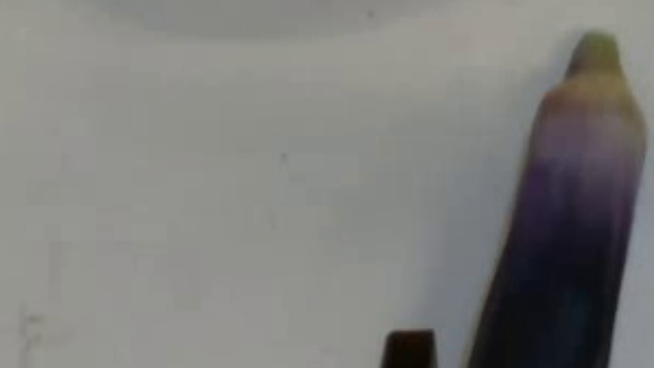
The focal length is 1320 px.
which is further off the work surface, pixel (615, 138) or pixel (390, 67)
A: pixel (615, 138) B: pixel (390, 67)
A
